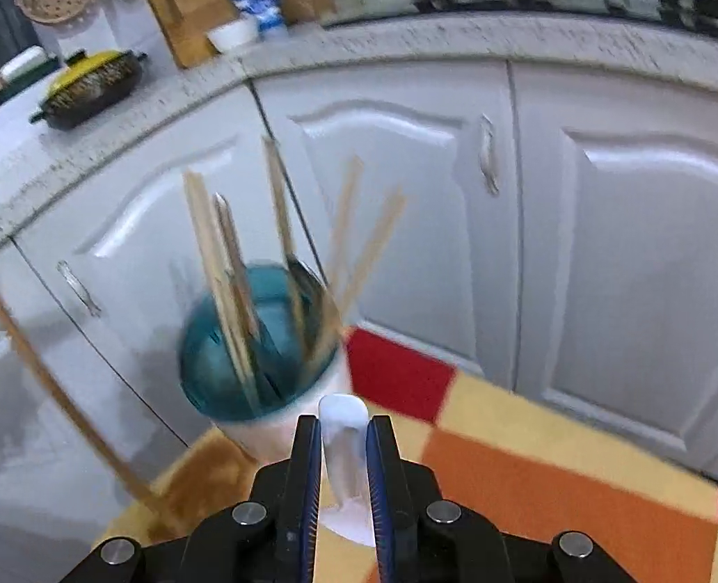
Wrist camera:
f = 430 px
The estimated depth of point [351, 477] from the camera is 11.4 centimetres.
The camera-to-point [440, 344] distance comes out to 86.5 centimetres.
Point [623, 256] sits 48.0 centimetres from the camera.
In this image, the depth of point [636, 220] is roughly 43.6 centimetres.
